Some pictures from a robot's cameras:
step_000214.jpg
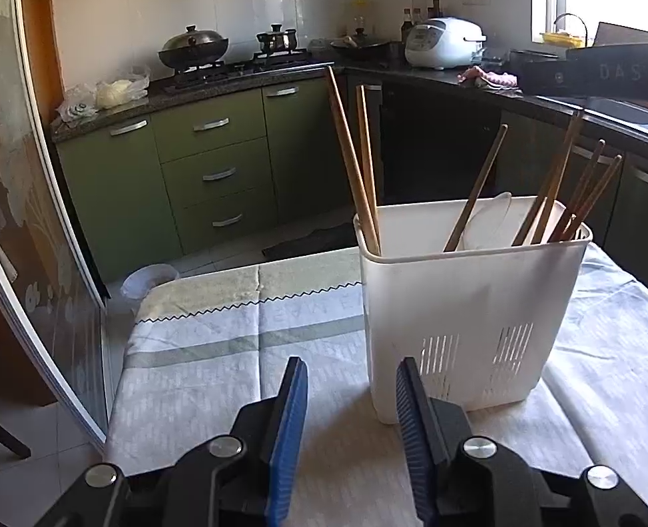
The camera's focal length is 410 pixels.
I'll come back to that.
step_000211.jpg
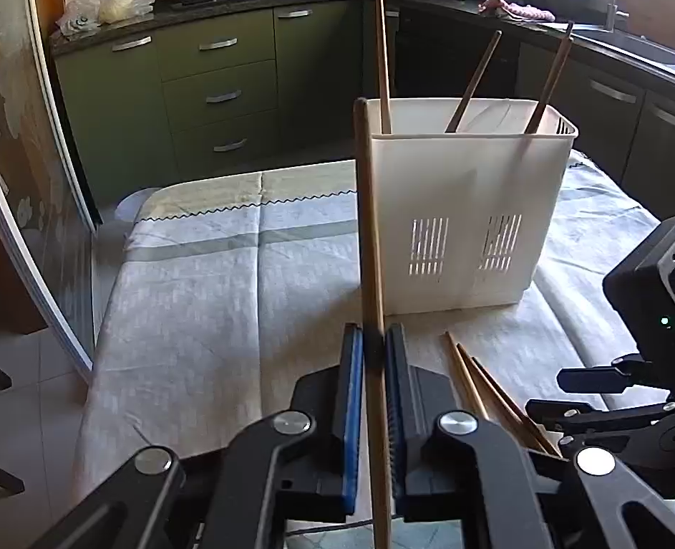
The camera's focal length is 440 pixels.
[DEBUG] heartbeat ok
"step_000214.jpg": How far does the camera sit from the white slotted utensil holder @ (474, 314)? Estimated at 23.7 centimetres.
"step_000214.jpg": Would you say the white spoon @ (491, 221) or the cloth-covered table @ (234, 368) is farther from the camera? Farther: the cloth-covered table
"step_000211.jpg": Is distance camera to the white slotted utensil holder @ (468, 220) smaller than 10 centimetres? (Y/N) N
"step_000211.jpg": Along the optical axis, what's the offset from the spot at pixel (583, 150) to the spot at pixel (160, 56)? Estimated 46.2 centimetres.
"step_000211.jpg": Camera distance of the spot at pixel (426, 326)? 34.4 centimetres.
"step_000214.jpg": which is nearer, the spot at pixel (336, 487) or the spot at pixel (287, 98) I'd say the spot at pixel (336, 487).
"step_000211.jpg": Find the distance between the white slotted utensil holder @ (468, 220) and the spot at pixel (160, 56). They're about 156.8 centimetres apart.
